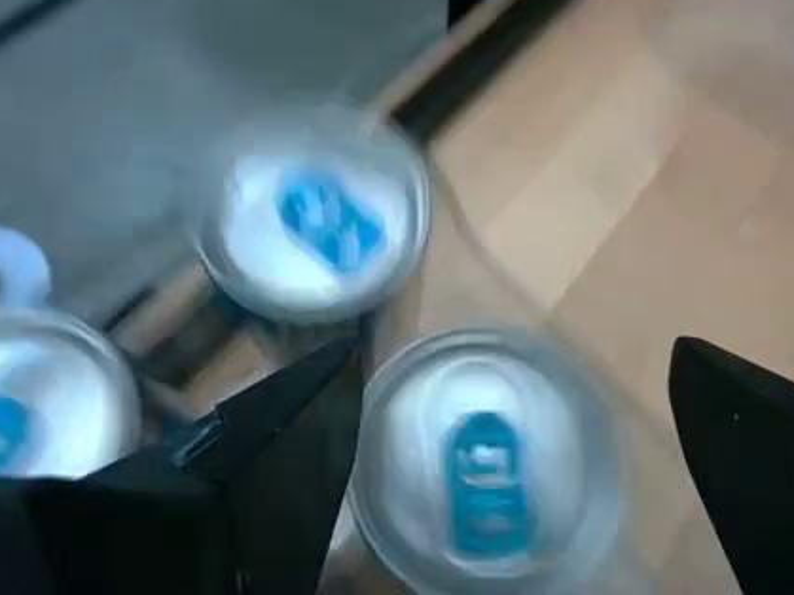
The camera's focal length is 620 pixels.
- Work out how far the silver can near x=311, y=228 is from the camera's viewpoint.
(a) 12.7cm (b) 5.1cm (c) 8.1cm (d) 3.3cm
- a
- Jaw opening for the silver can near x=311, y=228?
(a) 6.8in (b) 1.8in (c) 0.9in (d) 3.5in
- b
